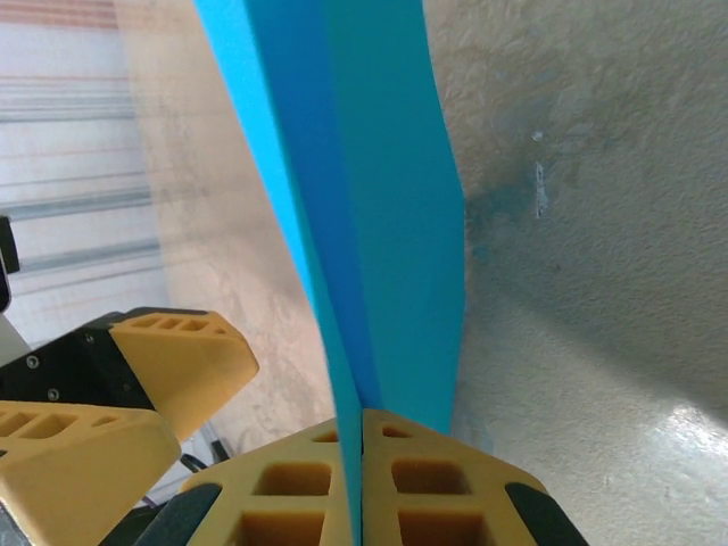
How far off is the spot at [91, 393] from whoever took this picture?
Roughly 0.186 meters
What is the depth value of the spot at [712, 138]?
Roughly 0.072 meters
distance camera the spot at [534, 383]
Roughly 0.115 meters
